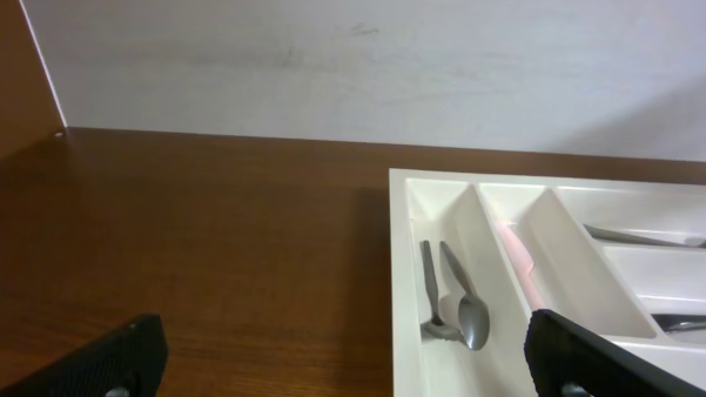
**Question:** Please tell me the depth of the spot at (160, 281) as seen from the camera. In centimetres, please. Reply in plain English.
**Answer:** The camera is 34.4 cm from the spot at (160, 281).

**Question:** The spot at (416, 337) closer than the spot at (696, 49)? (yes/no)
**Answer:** Yes.

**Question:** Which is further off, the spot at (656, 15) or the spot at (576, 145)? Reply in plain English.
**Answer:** The spot at (576, 145) is more distant.

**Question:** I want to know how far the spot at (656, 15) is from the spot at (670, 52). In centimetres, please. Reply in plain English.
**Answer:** It comes to 5.8 cm.

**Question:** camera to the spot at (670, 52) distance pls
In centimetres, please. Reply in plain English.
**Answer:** I'd estimate 52.2 cm.

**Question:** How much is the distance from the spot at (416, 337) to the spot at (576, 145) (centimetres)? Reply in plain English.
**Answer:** About 50.4 cm apart.

